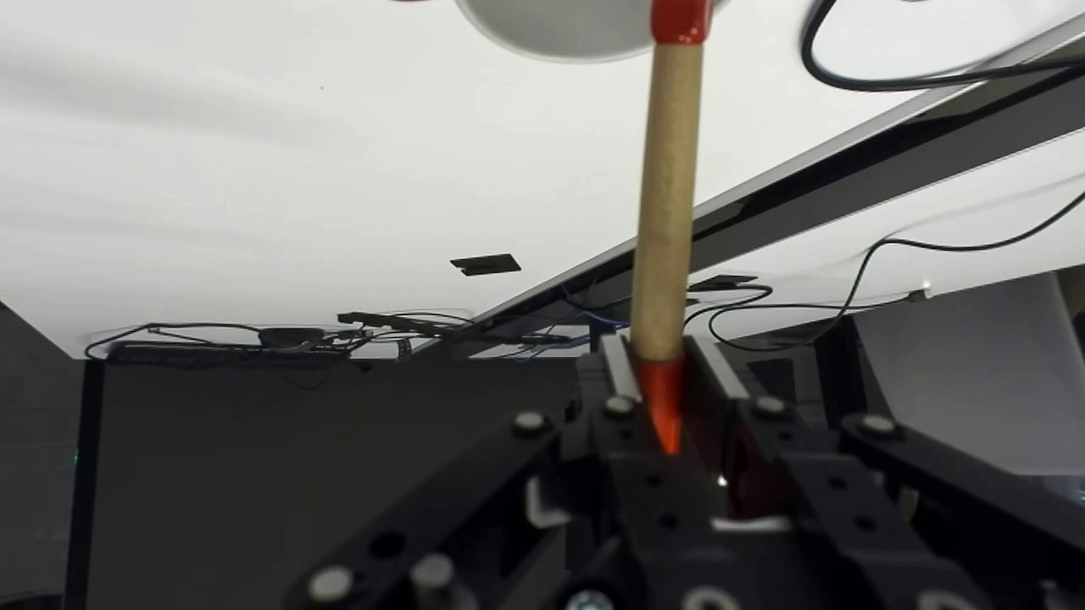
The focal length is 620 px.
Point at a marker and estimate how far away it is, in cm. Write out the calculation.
Location: (665, 212)
Edges: (639, 224), (692, 227)
Size in pixels = √((692 − 639)² + (227 − 224)²) = 53 px
True size ≈ 1.3 cm
Depth = focal length × true size ÷ size in pixels = 620 × 1.3 ÷ 53 = 15.2 cm
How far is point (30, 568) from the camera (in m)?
2.054
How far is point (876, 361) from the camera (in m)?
1.570
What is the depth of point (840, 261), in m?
0.898
